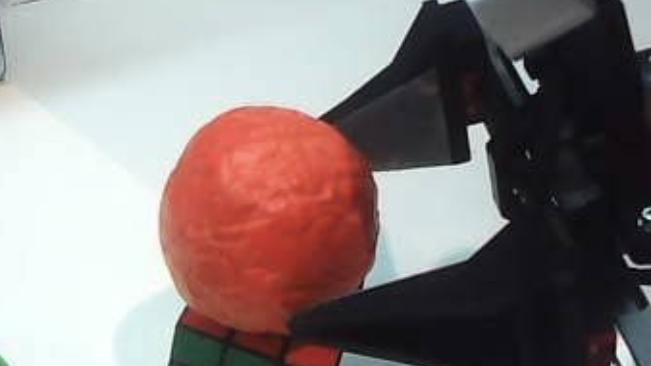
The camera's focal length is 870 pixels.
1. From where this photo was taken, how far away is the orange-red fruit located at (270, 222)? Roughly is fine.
around 26 cm
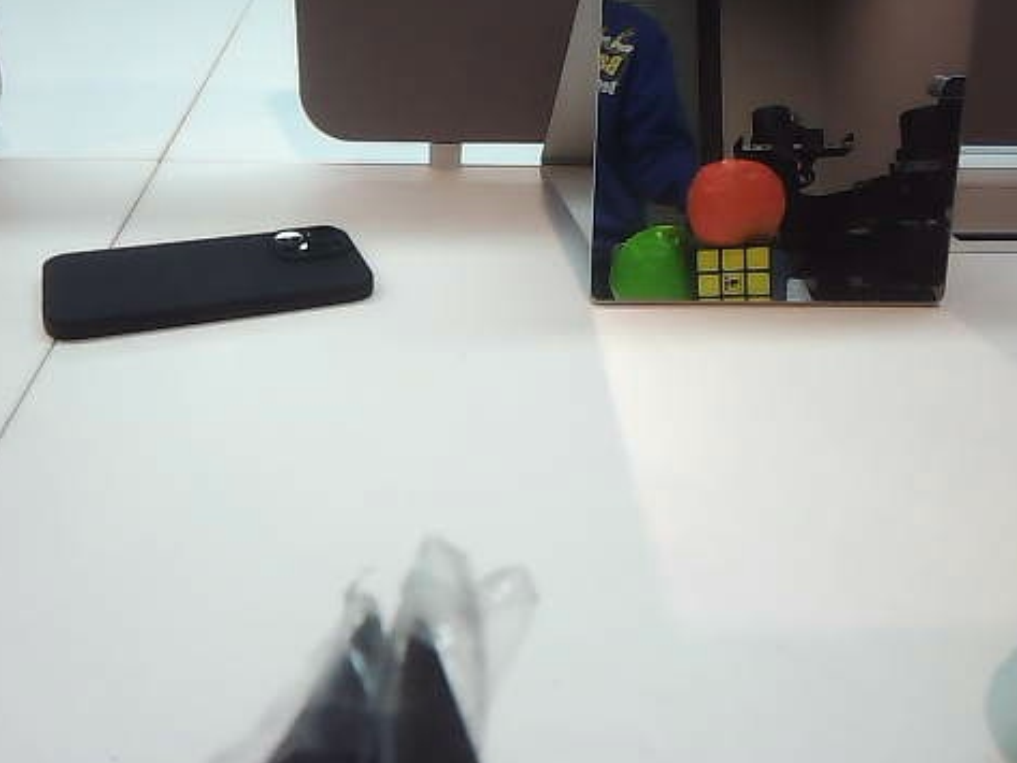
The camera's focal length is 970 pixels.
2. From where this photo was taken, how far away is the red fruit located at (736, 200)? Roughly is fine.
around 52 cm
